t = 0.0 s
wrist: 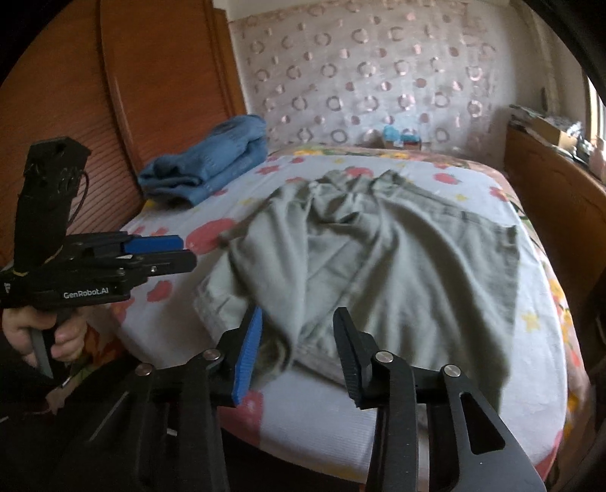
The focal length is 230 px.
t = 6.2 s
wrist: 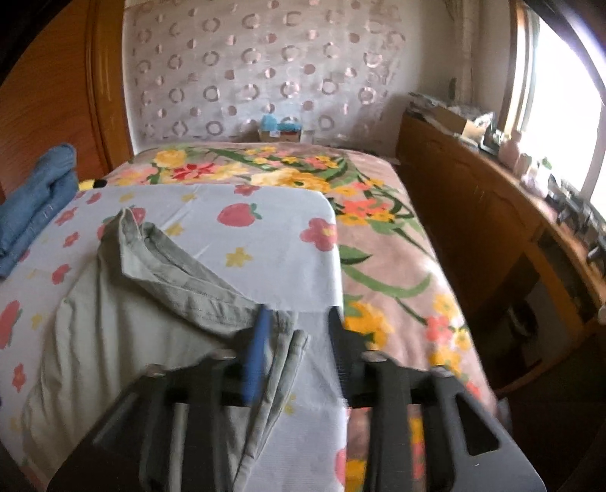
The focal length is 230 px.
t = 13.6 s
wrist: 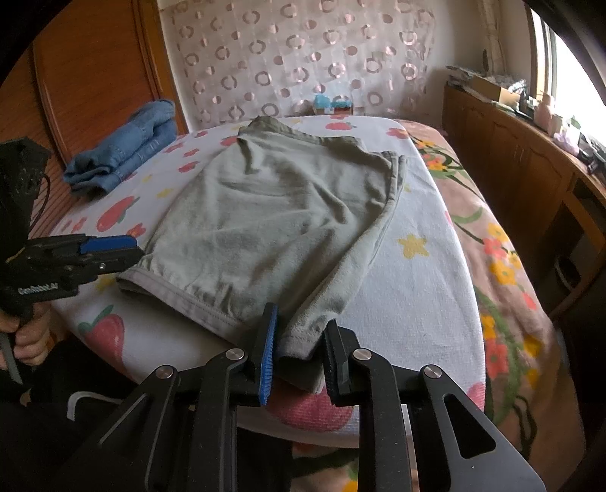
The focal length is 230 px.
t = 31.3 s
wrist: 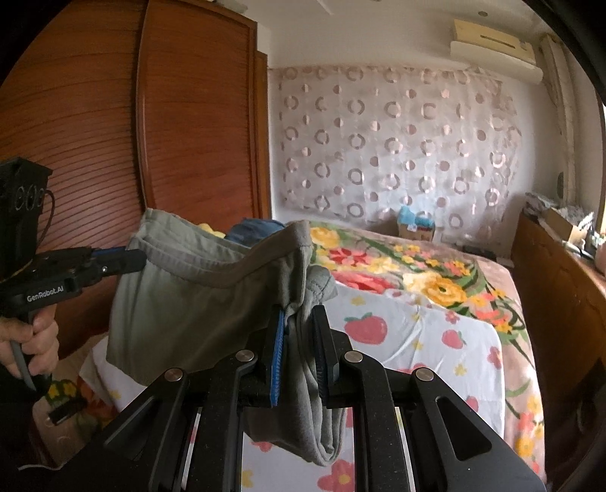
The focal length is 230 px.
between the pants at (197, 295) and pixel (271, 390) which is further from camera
The pants at (197, 295)
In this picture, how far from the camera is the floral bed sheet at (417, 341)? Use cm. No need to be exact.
34 cm
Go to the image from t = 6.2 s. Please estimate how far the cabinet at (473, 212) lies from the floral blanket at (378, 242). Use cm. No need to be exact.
75 cm
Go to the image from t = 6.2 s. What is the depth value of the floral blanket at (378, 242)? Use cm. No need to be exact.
66 cm
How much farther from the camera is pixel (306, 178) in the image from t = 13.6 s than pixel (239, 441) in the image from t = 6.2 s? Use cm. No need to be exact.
11 cm
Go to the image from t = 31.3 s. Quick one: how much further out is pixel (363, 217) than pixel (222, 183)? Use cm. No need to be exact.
97 cm
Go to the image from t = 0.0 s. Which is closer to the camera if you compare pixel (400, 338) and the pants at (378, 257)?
Pixel (400, 338)
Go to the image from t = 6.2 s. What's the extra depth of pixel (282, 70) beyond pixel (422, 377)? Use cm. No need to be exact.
135 cm
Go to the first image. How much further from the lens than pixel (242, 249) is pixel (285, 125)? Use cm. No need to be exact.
186 cm
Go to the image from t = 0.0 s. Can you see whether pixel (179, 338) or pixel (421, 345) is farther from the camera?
Pixel (179, 338)
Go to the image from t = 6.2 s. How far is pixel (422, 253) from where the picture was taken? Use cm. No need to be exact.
64 cm
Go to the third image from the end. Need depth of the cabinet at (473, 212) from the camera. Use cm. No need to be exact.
94 cm
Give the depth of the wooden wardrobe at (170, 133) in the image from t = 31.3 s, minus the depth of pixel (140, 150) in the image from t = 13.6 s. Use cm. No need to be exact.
39 cm
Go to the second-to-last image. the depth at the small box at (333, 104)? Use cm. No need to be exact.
166 cm
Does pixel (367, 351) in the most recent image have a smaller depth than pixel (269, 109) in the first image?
Yes
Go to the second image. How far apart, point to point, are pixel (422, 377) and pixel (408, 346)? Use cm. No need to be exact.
44 cm
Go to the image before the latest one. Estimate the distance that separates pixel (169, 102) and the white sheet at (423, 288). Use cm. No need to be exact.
65 cm
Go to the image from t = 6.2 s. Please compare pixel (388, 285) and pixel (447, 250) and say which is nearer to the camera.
Pixel (388, 285)
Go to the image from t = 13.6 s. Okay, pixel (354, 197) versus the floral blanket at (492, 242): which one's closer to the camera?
Pixel (354, 197)
